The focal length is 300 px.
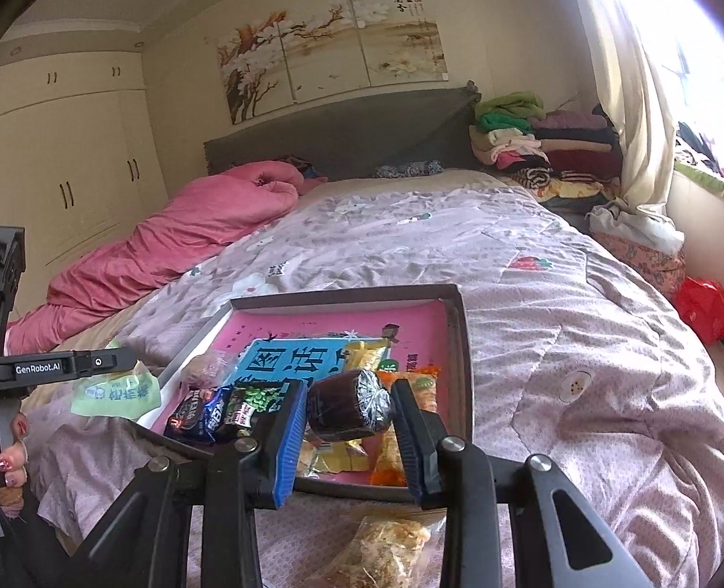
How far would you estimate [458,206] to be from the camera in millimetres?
775

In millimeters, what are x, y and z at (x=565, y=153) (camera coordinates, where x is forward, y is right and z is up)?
(1231, 1143, 804)

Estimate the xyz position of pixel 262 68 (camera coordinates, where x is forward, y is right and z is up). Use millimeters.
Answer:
(1838, -801, 1905)

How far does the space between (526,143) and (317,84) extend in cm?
159.4

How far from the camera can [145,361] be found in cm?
32.4

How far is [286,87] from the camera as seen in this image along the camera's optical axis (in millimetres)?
1914

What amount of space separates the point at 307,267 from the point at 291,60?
89.81 inches

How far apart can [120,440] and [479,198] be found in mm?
984

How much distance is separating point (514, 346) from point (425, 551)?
0.194 metres

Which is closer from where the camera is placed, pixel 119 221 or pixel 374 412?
pixel 374 412

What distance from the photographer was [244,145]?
206.4 centimetres

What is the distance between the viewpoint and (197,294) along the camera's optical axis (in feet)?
1.680

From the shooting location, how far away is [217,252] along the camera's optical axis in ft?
2.625

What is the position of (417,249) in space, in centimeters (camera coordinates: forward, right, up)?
(54.1, 10.2, 8.3)

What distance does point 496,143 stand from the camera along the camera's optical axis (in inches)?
54.46

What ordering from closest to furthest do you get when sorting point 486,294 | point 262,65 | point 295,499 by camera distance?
point 295,499
point 486,294
point 262,65

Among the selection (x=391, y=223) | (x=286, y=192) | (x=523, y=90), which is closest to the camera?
(x=391, y=223)

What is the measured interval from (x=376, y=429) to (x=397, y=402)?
1.4 cm

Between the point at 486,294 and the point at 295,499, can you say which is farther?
the point at 486,294

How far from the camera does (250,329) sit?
36.3 cm

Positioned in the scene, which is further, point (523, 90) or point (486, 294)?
point (523, 90)

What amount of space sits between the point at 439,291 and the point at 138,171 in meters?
2.996

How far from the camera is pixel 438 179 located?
140.0 cm
